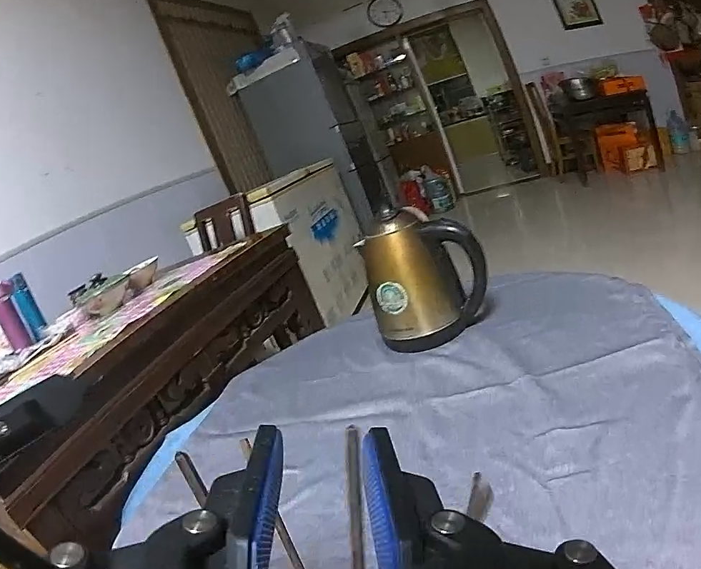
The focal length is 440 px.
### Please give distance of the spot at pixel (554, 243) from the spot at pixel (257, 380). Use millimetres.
Roughly 2264 mm.

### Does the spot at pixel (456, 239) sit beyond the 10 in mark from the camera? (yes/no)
Yes.

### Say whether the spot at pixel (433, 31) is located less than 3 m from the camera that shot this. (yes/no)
No.

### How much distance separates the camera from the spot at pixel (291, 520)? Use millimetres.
Roughly 434 mm.

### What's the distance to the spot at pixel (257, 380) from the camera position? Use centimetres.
Roughly 79.8 cm.

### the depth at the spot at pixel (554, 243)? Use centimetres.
Roughly 249.4 cm.

